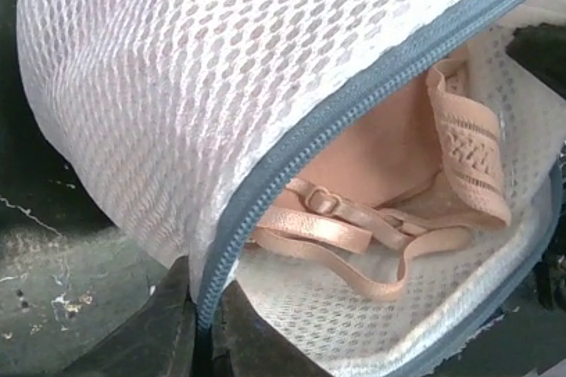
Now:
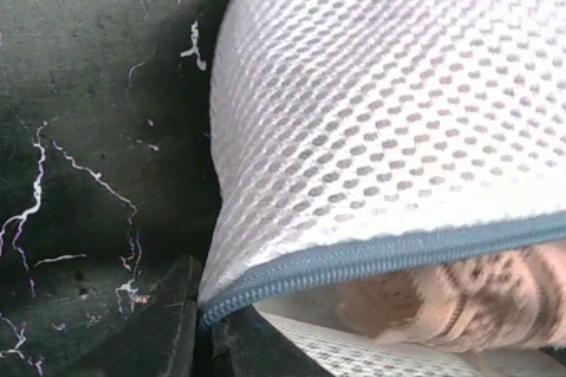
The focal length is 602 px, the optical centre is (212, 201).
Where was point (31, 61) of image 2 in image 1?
out of view
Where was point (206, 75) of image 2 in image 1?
hidden
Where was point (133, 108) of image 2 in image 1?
[51, 157]
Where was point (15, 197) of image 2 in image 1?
out of view
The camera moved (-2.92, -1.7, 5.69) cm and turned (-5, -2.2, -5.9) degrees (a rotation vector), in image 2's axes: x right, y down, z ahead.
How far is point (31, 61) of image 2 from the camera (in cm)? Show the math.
Same point in image 1: out of view, so can't triangulate
Depth ≈ 18.0 cm
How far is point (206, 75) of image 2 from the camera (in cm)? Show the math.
Same point in image 1: hidden, so can't triangulate
Depth ≈ 20.4 cm
